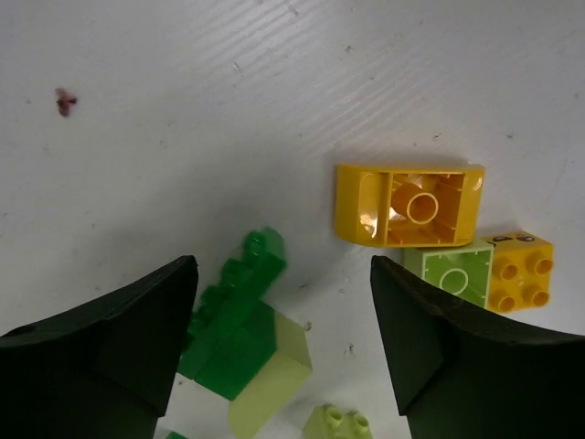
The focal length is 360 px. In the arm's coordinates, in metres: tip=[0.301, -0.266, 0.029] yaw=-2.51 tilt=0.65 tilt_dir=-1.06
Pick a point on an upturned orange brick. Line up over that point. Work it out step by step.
Upturned orange brick: at (406, 206)
Where the gripper would land: (281, 263)
Gap right in the picture ≈ 0.050 m
Gap up in the picture ≈ 0.024 m
Picture right, in the arm's axes = (cos(yaw), sin(yaw)) = (cos(-2.51), sin(-2.51)) = (-0.807, -0.590)
Picture up, in the arm's axes = (-sin(yaw), cos(yaw)) = (0.590, -0.807)
Move = gap right · picture right + gap up · picture up = 0.050 · (-0.807, -0.590) + 0.024 · (0.590, -0.807) = (-0.026, -0.049) m
Target = tip + move = (0.301, -0.266) + (-0.026, -0.049) = (0.275, -0.315) m
Distance to move = √((-0.026)² + (-0.049)²) = 0.055 m
Already lined up (within 0.02 m)? 0.055 ≥ 0.02, so no
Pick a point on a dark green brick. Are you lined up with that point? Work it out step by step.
Dark green brick: at (233, 319)
Where the gripper would land: (281, 263)
Gap right in the picture ≈ -0.020 m
Gap up in the picture ≈ -0.015 m
Picture right, in the arm's axes = (cos(yaw), sin(yaw)) = (cos(-2.51), sin(-2.51)) = (-0.807, -0.590)
Picture up, in the arm's axes = (-sin(yaw), cos(yaw)) = (0.590, -0.807)
Move = gap right · picture right + gap up · picture up = -0.020 · (-0.807, -0.590) + (-0.015) · (0.590, -0.807) = (0.007, 0.024) m
Target = tip + move = (0.301, -0.266) + (0.007, 0.024) = (0.308, -0.242) m
Distance to move = √(0.007² + 0.024²) = 0.025 m
Lined up (within 0.02 m)? 0.025 ≥ 0.02, so no
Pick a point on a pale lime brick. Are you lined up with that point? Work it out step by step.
Pale lime brick: at (275, 380)
Where the gripper would land: (281, 263)
Gap right in the picture ≈ -0.004 m
Gap up in the picture ≈ -0.045 m
Picture right, in the arm's axes = (cos(yaw), sin(yaw)) = (cos(-2.51), sin(-2.51)) = (-0.807, -0.590)
Picture up, in the arm's axes = (-sin(yaw), cos(yaw)) = (0.590, -0.807)
Move = gap right · picture right + gap up · picture up = -0.004 · (-0.807, -0.590) + (-0.045) · (0.590, -0.807) = (-0.023, 0.039) m
Target = tip + move = (0.301, -0.266) + (-0.023, 0.039) = (0.278, -0.227) m
Distance to move = √((-0.023)² + 0.039²) = 0.045 m
Lined up (within 0.02 m)? 0.045 ≥ 0.02, so no
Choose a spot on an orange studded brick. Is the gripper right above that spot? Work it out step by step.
Orange studded brick: at (519, 271)
Where the gripper would land: (281, 263)
Gap right in the picture ≈ 0.104 m
Gap up in the picture ≈ -0.007 m
Picture right, in the arm's axes = (cos(yaw), sin(yaw)) = (cos(-2.51), sin(-2.51)) = (-0.807, -0.590)
Picture up, in the arm's axes = (-sin(yaw), cos(yaw)) = (0.590, -0.807)
Move = gap right · picture right + gap up · picture up = 0.104 · (-0.807, -0.590) + (-0.007) · (0.590, -0.807) = (-0.088, -0.056) m
Target = tip + move = (0.301, -0.266) + (-0.088, -0.056) = (0.213, -0.322) m
Distance to move = √((-0.088)² + (-0.056)²) = 0.104 m
Lined up (within 0.02 m)? 0.104 ≥ 0.02, so no
